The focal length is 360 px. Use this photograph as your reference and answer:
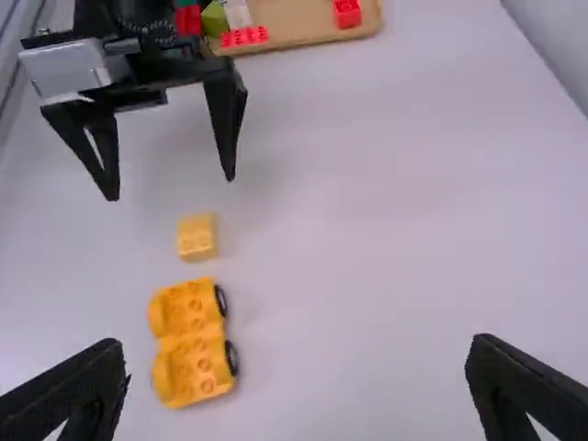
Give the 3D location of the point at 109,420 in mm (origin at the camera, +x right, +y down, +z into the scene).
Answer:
(-45, 48, 87)

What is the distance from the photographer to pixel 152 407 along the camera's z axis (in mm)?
279

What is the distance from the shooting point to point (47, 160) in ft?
1.355

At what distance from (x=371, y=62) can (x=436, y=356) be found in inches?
13.91

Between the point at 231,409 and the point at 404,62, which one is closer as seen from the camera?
the point at 231,409

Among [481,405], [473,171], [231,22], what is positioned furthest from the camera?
[231,22]

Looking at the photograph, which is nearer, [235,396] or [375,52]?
[235,396]

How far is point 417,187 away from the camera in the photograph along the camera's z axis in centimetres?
36.0

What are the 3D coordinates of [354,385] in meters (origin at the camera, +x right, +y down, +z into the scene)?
(0.045, 0.124, 0.277)

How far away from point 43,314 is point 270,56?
0.392 metres

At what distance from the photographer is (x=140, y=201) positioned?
376 millimetres

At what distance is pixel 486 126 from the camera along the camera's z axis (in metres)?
0.393

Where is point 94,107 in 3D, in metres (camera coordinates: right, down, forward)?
(-0.155, -0.090, 0.275)

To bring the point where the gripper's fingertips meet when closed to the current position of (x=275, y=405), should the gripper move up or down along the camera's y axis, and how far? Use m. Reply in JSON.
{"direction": "down", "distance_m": 0.103}

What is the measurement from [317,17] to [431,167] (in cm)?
28.8

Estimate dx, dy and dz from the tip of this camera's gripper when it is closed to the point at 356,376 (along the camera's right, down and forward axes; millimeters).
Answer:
(47, 83, 185)

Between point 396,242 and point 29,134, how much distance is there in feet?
1.466

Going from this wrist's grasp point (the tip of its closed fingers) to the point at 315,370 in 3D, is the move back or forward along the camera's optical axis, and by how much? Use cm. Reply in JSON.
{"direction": "forward", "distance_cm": 18.9}

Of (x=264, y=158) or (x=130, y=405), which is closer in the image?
(x=130, y=405)

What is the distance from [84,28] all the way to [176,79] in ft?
0.226

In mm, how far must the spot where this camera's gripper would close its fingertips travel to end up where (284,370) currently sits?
208

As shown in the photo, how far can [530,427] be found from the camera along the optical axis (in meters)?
0.079

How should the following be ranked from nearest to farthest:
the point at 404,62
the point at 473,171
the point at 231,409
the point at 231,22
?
the point at 231,409
the point at 473,171
the point at 404,62
the point at 231,22

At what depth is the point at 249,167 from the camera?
387 millimetres

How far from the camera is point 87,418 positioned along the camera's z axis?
0.268 ft

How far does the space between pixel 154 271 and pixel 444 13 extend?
0.503 metres

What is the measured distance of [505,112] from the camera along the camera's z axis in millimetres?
401
